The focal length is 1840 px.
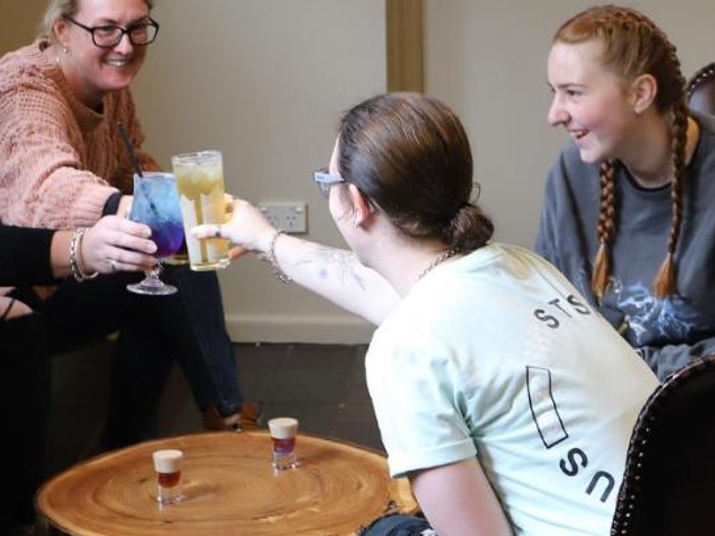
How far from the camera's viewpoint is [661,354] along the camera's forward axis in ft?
9.09

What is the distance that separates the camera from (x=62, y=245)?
9.62 ft

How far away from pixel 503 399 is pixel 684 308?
0.92 meters

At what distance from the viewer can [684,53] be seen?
4947 millimetres

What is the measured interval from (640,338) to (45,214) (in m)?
0.99

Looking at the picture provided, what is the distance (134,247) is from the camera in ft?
9.04

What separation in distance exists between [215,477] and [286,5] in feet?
6.94

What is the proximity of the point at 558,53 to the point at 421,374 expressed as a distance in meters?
0.94

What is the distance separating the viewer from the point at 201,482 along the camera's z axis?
2675mm

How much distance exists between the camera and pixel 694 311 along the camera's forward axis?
277cm

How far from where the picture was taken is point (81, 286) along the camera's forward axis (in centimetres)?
346

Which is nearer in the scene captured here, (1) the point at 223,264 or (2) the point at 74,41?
(1) the point at 223,264

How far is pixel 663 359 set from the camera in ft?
9.05

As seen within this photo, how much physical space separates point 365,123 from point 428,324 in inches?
9.8

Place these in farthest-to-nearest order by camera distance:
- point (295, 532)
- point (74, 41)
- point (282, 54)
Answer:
point (282, 54)
point (74, 41)
point (295, 532)

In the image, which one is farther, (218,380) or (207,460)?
(218,380)

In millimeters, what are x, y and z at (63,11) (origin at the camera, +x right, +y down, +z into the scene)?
(-514, -450, 3218)

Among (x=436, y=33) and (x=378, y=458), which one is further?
(x=436, y=33)

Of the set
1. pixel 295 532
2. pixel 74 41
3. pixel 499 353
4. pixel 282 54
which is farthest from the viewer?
pixel 282 54

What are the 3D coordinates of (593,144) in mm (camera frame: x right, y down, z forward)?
(342, -179, 2738)

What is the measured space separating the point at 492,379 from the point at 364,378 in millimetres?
2633

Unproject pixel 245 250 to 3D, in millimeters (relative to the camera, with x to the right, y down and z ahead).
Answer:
(-153, -23, 2523)

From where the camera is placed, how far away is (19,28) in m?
4.66
